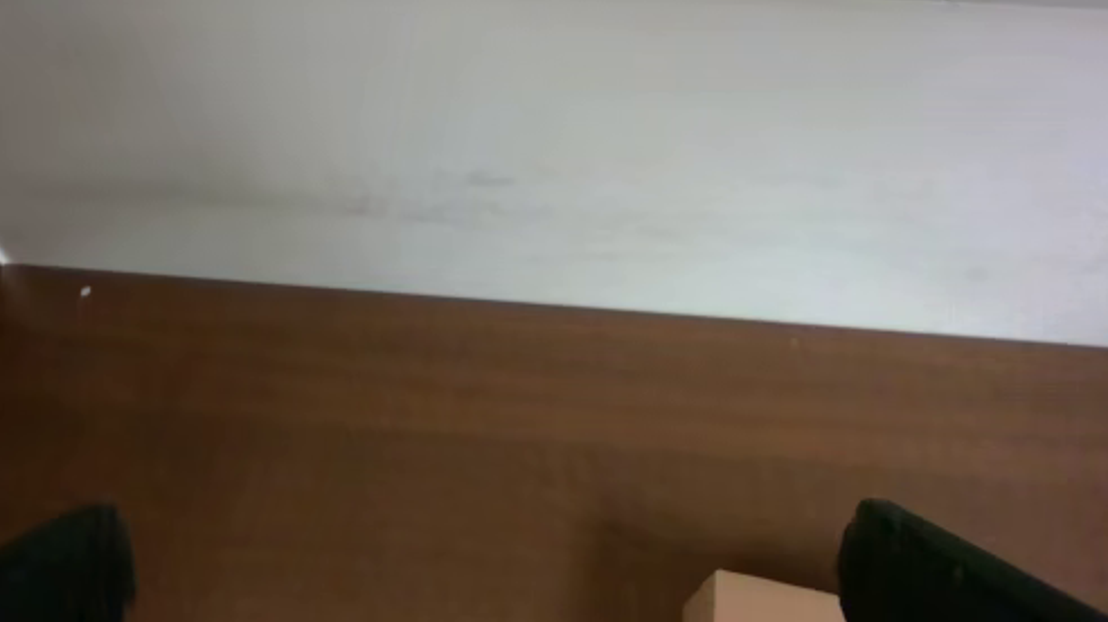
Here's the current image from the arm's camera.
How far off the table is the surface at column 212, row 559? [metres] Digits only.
0.000

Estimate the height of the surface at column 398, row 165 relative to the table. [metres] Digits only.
0.183

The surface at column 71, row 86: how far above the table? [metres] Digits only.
0.247

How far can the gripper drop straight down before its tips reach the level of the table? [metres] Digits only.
0.520

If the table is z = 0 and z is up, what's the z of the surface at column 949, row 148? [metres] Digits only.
0.244

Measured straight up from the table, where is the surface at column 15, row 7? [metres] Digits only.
0.317

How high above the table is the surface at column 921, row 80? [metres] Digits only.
0.303

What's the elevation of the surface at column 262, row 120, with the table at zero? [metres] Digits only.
0.223

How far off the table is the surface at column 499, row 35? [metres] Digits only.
0.317

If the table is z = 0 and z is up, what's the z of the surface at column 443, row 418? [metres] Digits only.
0.000

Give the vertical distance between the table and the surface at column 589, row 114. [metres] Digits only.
0.253

